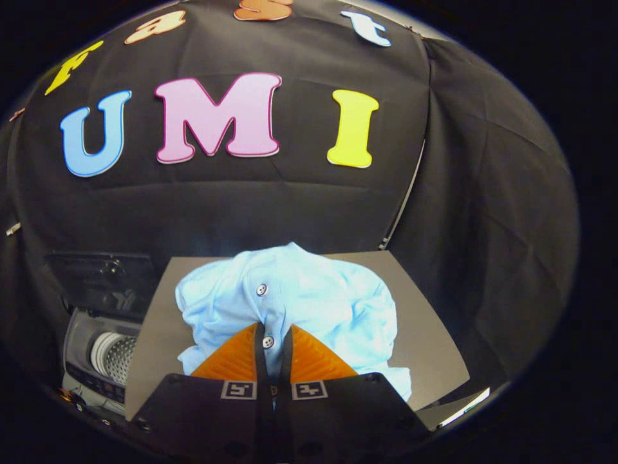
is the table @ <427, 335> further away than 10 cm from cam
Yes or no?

Yes.

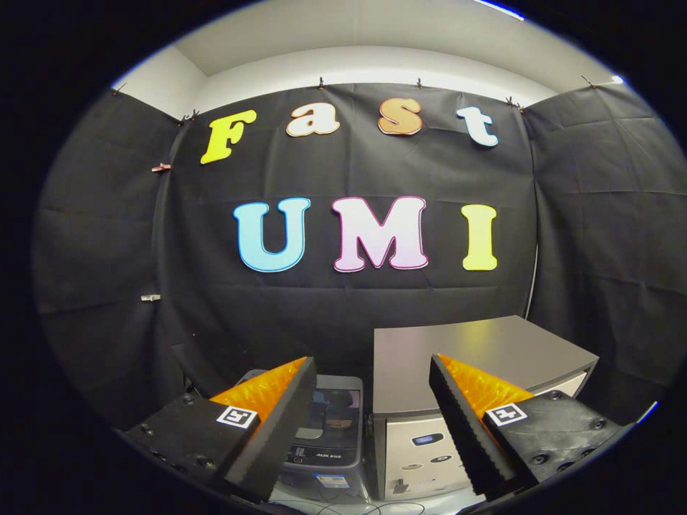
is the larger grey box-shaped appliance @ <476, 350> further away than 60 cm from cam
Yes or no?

No.

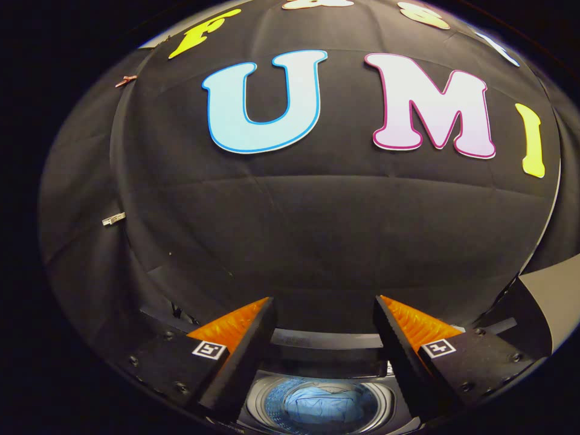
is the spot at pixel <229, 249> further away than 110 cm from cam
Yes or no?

No.

